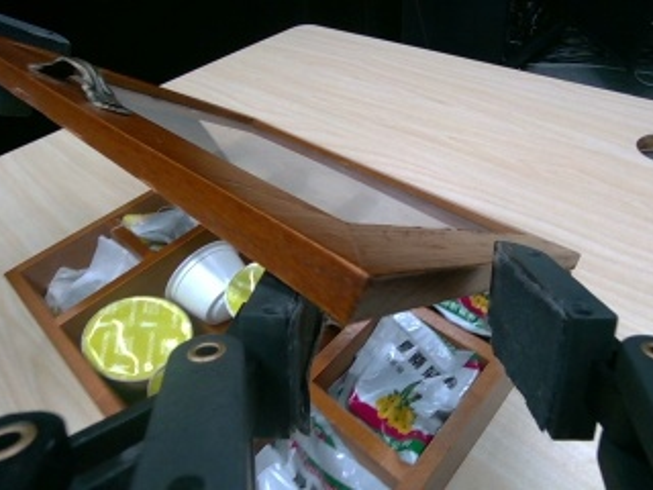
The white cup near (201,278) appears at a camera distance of 10.3 inches.
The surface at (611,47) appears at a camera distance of 59.7 inches.
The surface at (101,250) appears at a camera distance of 11.4 inches.
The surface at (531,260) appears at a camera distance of 3.3 inches.
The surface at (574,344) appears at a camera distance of 2.6 inches.
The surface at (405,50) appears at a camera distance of 22.8 inches.
